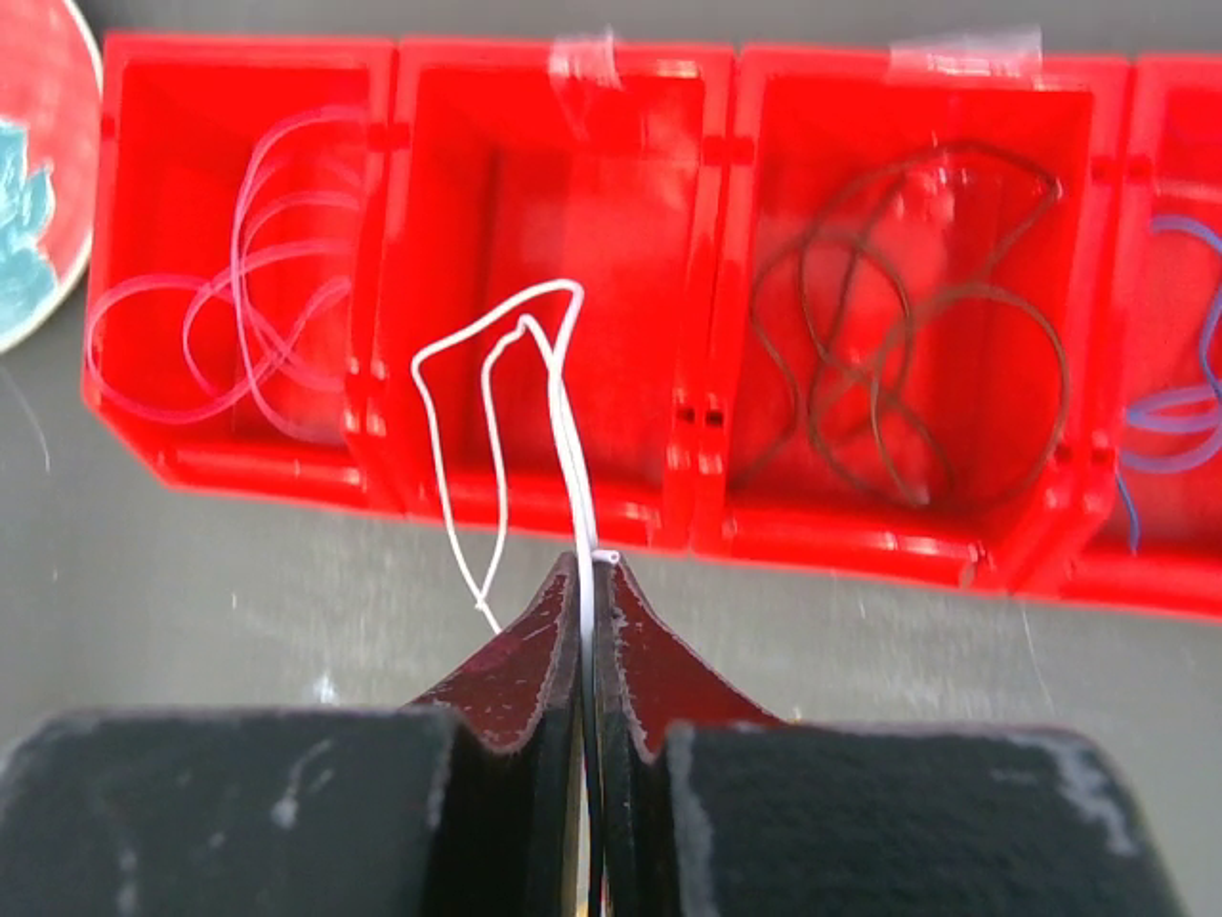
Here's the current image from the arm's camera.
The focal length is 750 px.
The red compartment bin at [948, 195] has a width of 118mm.
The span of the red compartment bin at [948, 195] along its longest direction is 172mm.
